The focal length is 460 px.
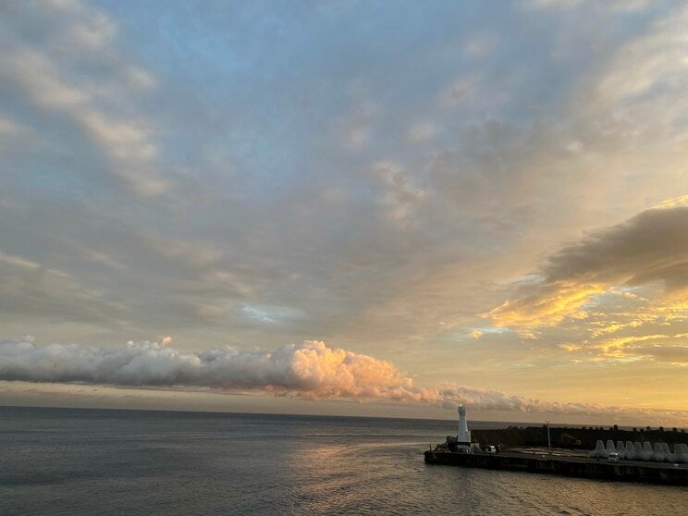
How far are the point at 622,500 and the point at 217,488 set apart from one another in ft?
175

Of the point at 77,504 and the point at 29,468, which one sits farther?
the point at 29,468

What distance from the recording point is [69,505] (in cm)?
5272

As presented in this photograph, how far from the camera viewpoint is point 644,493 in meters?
63.2

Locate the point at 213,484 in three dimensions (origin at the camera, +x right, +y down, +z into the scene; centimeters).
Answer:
(-1917, 3313, 6788)

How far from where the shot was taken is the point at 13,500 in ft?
178

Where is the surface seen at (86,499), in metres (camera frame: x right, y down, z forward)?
(-31.11, 29.21, 55.97)

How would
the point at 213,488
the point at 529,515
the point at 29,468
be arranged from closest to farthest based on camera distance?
1. the point at 529,515
2. the point at 213,488
3. the point at 29,468

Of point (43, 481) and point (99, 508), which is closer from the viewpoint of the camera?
point (99, 508)

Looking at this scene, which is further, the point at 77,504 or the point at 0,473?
the point at 0,473

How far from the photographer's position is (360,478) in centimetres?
7650

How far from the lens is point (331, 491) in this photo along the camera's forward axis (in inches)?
2557

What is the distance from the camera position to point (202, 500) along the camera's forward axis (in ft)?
186

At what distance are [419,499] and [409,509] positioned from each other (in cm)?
656

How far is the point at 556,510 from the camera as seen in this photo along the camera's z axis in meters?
52.8

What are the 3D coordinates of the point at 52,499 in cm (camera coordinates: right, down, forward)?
(-3476, 2881, 5519)

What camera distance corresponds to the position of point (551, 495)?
202ft

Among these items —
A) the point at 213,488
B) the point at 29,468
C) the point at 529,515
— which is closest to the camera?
the point at 529,515

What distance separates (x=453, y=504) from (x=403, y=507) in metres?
6.54

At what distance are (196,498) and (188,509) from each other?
5817 millimetres

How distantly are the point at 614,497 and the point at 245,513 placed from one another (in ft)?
155

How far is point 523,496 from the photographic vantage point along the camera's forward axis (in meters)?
61.1

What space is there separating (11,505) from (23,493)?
7.24 meters
